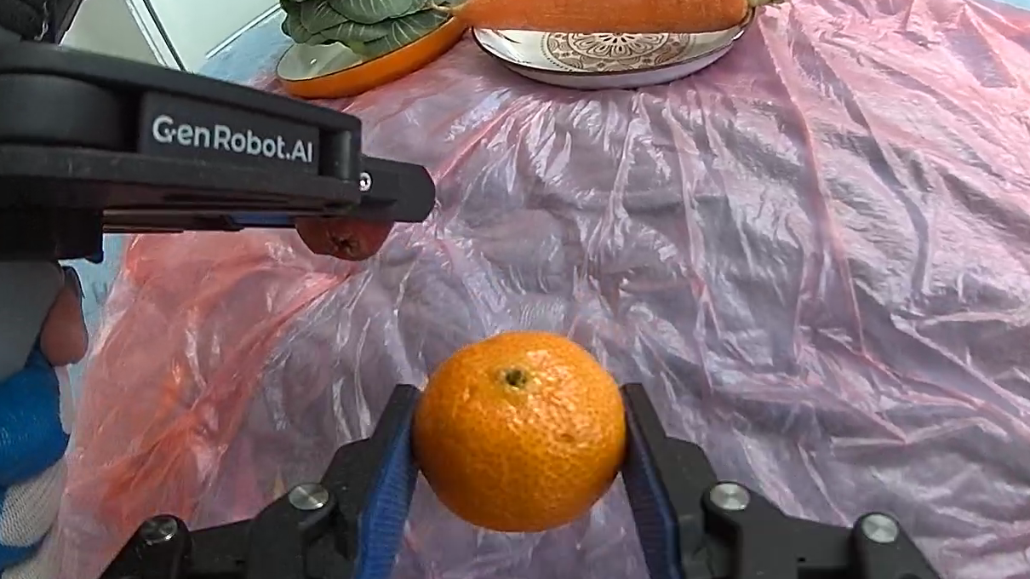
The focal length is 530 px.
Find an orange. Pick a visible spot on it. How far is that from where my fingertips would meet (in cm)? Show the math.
Where the fingertips would meet: pixel (521, 405), depth: about 12.9 cm
Orange: pixel (521, 432), depth: about 9.3 cm
Forward = object depth - fingertip depth = 9.3 - 12.9 = -3.6 cm
Right of the fingertips: about 0.0 cm
Down from the fingertips: about -0.5 cm
Total distance = sqrt(forward^2 + right^2 + down^2) = sqrt((-3.6)^2 + 0.0^2 + (-0.5)^2) = 3.6 cm
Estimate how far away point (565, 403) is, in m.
0.10
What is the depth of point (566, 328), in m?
0.18
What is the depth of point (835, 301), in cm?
15.4
